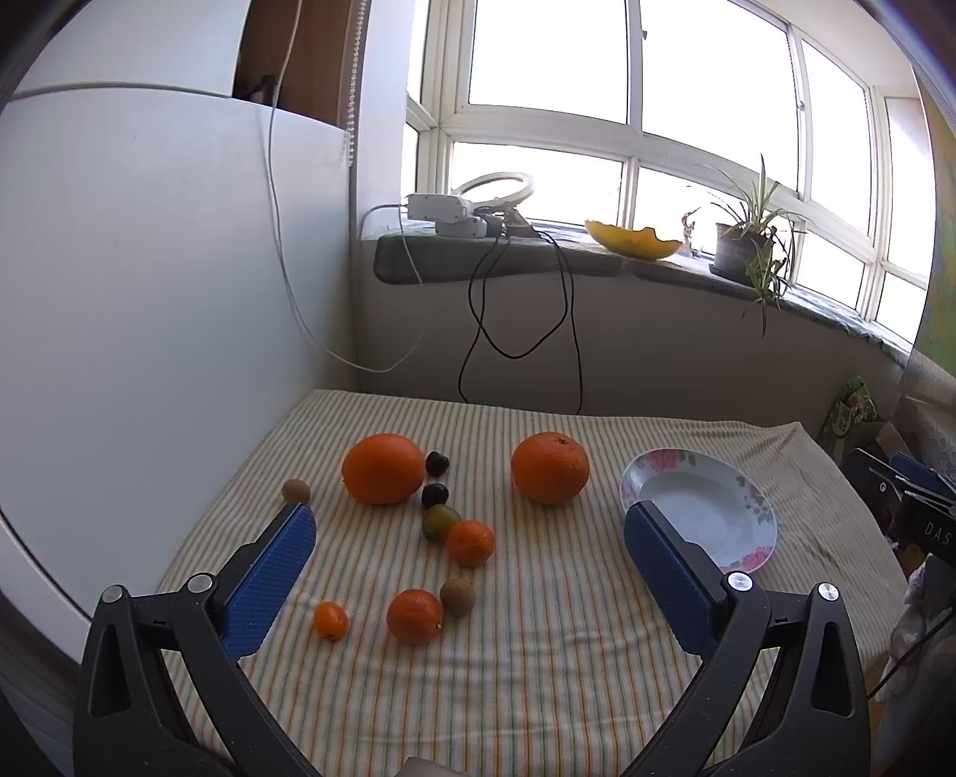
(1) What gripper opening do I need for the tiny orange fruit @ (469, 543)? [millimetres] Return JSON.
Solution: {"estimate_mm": 37}
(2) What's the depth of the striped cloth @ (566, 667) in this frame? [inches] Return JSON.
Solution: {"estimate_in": 7.5}
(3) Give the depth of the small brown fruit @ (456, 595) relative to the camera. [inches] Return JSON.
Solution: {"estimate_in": 9.0}
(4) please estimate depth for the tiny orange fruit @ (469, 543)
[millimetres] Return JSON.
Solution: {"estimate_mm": 262}
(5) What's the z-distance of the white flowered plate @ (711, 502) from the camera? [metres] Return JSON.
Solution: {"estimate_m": 0.319}
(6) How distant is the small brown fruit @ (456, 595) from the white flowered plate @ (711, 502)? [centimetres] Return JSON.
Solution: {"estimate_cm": 28.3}
